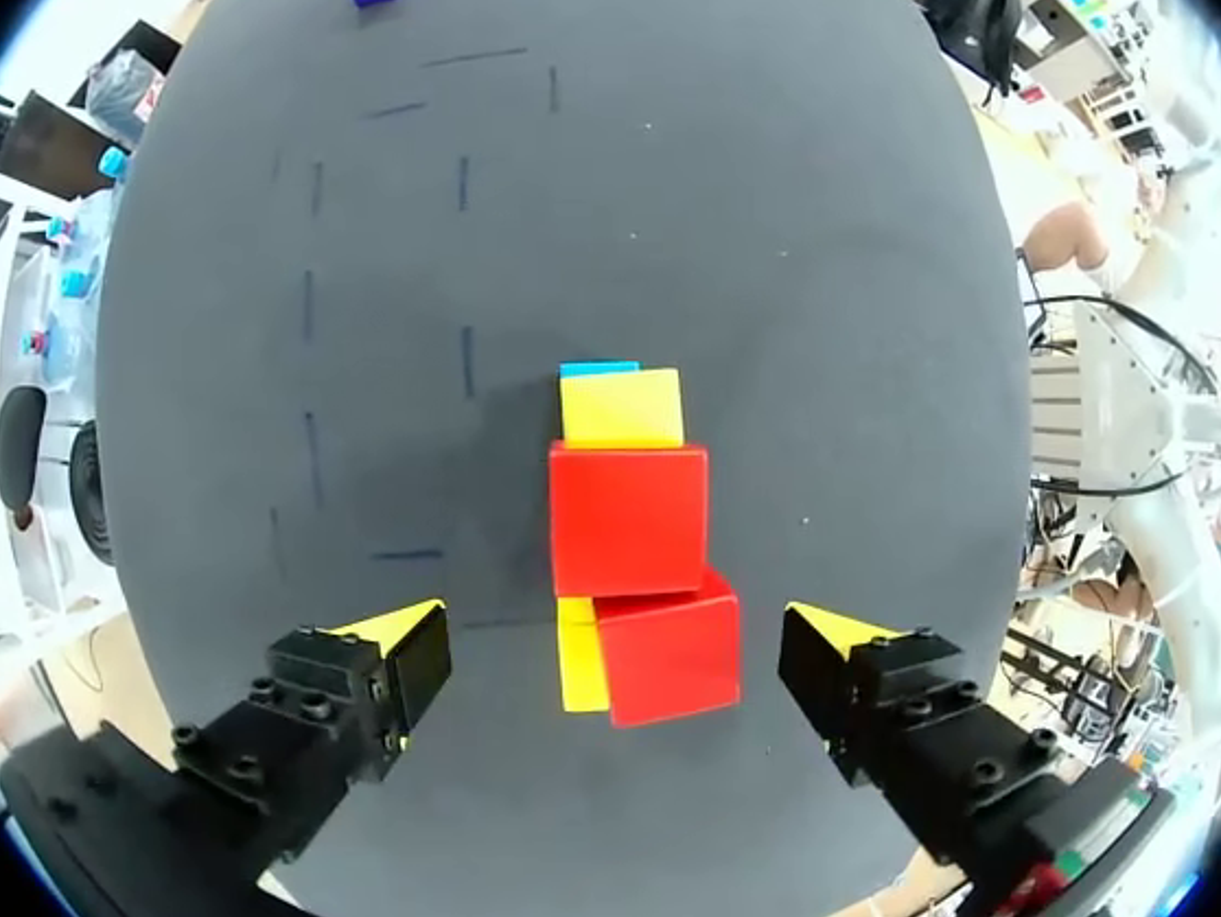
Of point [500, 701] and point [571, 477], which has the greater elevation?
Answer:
point [571, 477]
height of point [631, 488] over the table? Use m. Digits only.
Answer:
0.117
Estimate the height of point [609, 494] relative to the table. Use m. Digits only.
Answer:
0.117
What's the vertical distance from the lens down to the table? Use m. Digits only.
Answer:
0.204
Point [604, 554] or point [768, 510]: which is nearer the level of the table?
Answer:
point [768, 510]
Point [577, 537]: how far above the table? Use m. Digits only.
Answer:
0.118
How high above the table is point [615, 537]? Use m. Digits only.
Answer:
0.118
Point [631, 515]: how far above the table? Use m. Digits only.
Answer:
0.117
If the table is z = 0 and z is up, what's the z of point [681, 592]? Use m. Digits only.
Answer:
0.115
